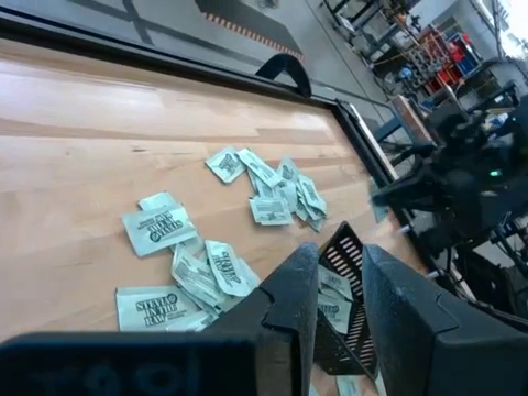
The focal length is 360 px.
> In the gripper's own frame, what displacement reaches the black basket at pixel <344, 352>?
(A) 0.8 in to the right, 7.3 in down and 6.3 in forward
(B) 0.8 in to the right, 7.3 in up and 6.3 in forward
(A)
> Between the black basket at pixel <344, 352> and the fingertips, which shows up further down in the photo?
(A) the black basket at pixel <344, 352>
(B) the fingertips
(A)
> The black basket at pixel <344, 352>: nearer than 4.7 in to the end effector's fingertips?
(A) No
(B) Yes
(A)
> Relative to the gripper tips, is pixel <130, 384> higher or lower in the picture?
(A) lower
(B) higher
(A)
